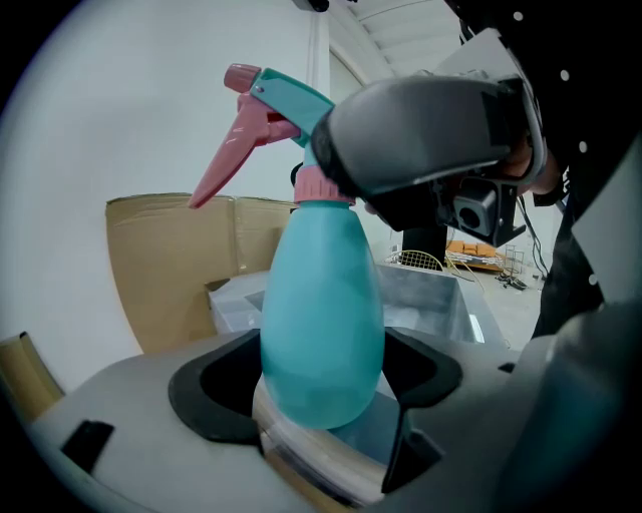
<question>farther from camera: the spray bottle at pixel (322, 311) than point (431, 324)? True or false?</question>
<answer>false</answer>
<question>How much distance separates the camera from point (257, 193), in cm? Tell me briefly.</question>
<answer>The camera is separated from point (257, 193) by 41.3 cm.</answer>
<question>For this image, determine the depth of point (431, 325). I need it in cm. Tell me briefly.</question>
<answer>The camera is separated from point (431, 325) by 33.7 cm.</answer>
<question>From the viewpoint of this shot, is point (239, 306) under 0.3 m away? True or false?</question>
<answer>true</answer>
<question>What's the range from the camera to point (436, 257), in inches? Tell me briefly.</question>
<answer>The camera sees point (436, 257) at a depth of 44.7 in.</answer>
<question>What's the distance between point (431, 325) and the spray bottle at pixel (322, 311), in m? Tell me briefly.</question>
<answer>Measured point to point, point (431, 325) and the spray bottle at pixel (322, 311) are 0.439 m apart.</answer>
